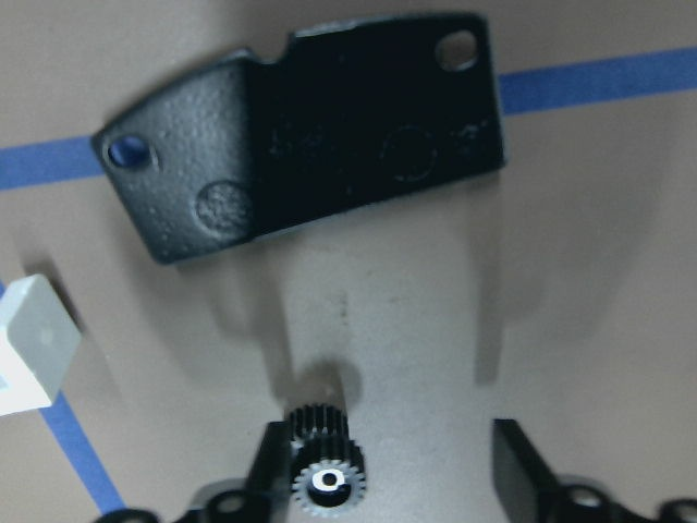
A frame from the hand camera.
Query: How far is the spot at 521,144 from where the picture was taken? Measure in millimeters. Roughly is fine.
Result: approximately 126 mm
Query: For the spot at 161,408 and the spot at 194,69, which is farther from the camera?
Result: the spot at 161,408
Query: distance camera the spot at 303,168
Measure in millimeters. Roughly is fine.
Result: approximately 113 mm
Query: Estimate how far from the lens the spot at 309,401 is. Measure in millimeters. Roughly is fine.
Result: approximately 162 mm
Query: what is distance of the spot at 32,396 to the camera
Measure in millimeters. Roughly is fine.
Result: approximately 122 mm
